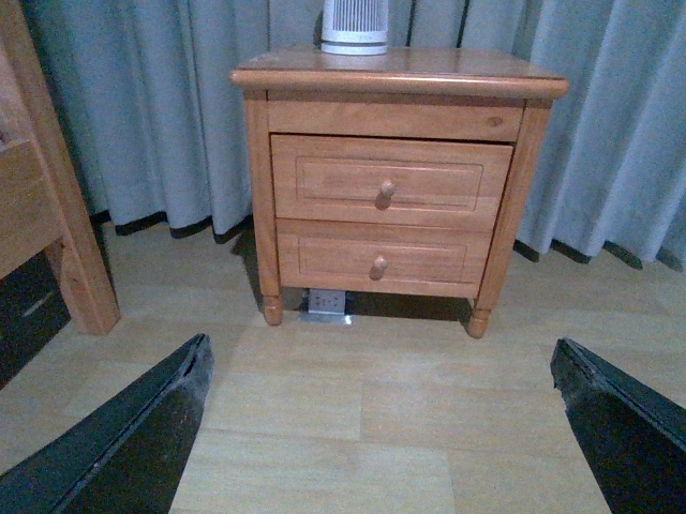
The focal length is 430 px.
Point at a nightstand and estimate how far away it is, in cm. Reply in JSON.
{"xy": [258, 213], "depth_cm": 68.8}
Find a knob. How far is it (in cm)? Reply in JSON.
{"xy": [387, 189], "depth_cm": 64.2}
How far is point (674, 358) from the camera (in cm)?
82.6
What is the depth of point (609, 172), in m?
0.910
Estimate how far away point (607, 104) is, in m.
0.856
